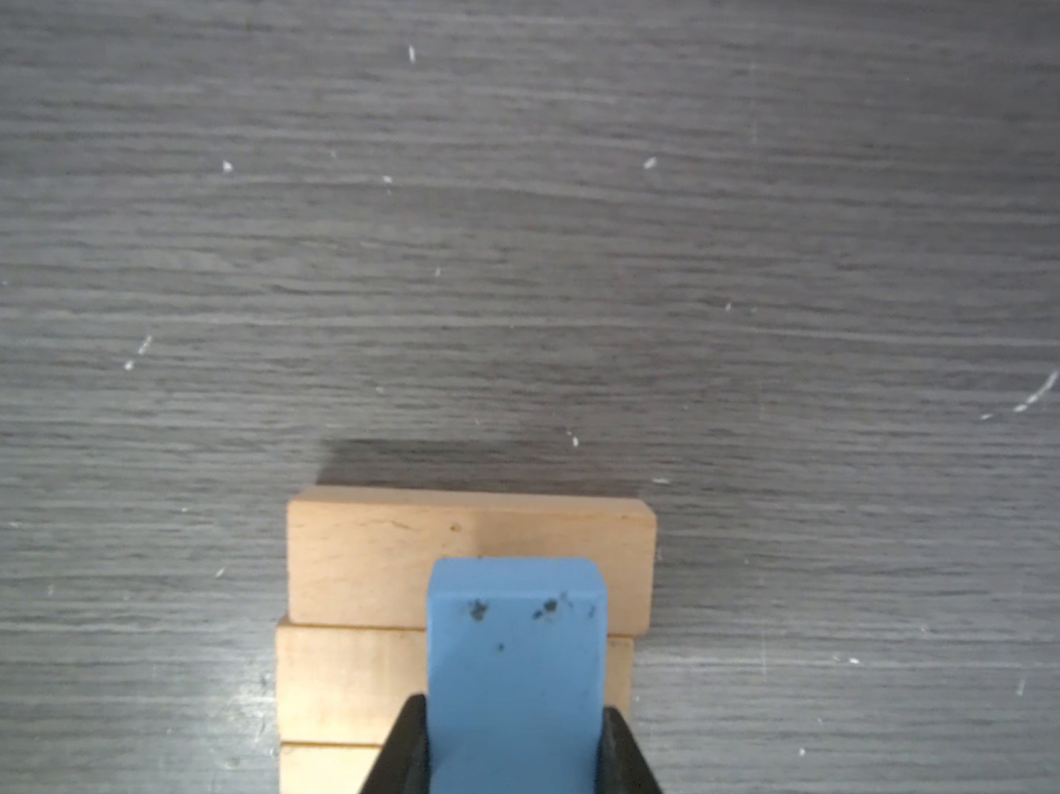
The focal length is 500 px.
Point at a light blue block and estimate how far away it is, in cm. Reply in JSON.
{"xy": [512, 612], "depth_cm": 7.5}
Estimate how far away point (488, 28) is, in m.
0.101
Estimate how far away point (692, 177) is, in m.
0.105
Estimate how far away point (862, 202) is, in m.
0.106
